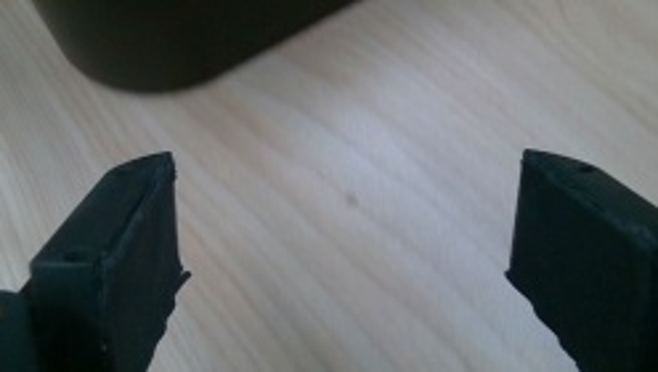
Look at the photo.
Question: What is the depth value of the spot at pixel (375, 221) in inches?
Answer: About 7.1 in.

Question: Between the spot at pixel (455, 253) and the spot at pixel (338, 176), what's the distance in inches?
Answer: approx 1.7 in

Question: camera to the spot at pixel (237, 362) distance pls
Report lengths in inches.
Answer: Maybe 6.4 in.

Question: nearer the camera? the spot at pixel (656, 62) or the spot at pixel (455, 253)
Answer: I'd say the spot at pixel (455, 253).

